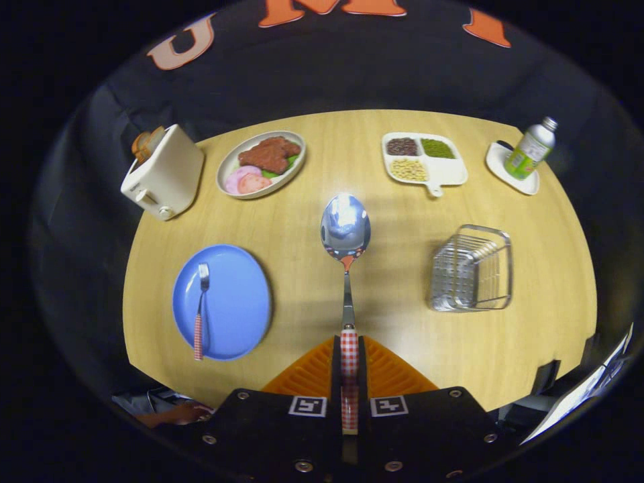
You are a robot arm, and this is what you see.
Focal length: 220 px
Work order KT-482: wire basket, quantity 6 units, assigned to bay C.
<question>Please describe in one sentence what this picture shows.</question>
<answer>The picture shows a gripper over a light wooden table set with tableware, a toaster, dishes of food, a metal wire basket and a bottle.</answer>
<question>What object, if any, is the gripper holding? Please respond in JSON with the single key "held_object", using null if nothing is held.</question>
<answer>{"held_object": "spoon"}</answer>
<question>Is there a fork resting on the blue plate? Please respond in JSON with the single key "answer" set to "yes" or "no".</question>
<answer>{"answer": "yes"}</answer>
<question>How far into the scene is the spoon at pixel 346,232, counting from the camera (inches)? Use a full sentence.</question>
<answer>Measured from the camera, the spoon at pixel 346,232 is 8.0 inches away.</answer>
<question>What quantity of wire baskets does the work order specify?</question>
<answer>The work order specifies a quantity of 6 units.</answer>
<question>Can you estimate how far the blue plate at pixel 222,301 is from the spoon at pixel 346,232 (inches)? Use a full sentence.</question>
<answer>distance from the spoon at pixel 346,232 to the blue plate at pixel 222,301 is roughly 10.2 inches</answer>
